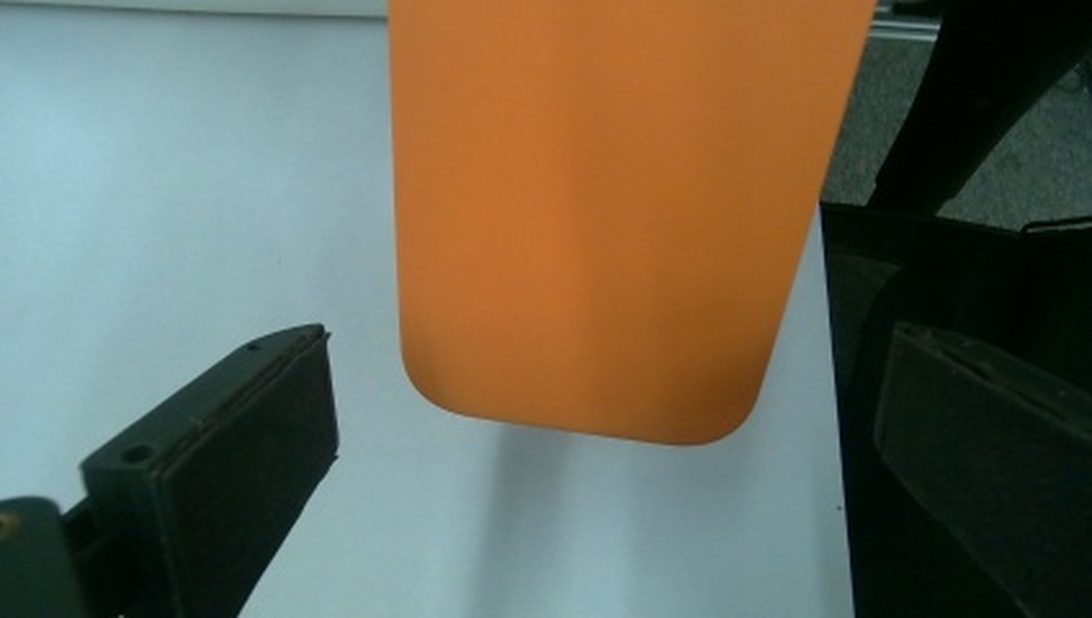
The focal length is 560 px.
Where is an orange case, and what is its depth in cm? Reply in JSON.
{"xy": [616, 124], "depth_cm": 8.5}
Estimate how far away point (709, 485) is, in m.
0.173
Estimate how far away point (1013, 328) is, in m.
0.253
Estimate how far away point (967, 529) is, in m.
0.071
